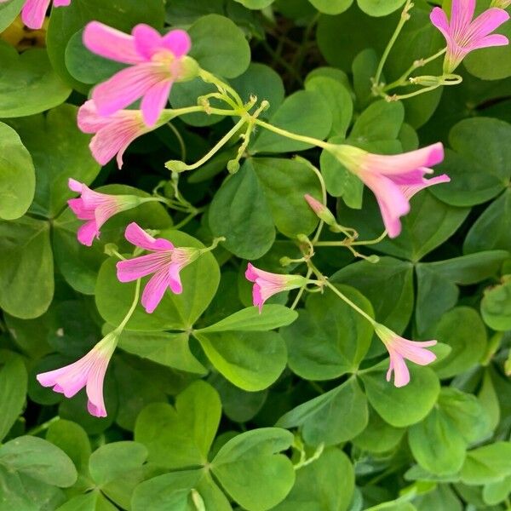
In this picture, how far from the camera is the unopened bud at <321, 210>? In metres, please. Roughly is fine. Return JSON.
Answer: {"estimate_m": 0.16}
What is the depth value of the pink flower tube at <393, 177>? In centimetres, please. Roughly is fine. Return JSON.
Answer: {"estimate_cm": 14}
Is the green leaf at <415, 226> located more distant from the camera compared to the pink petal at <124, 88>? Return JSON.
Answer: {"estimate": true}
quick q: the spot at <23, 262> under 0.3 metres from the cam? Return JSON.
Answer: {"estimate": true}
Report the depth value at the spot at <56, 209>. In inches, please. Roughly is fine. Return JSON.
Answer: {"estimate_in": 7}
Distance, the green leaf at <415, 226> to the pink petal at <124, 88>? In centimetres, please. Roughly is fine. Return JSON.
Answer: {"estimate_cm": 8}
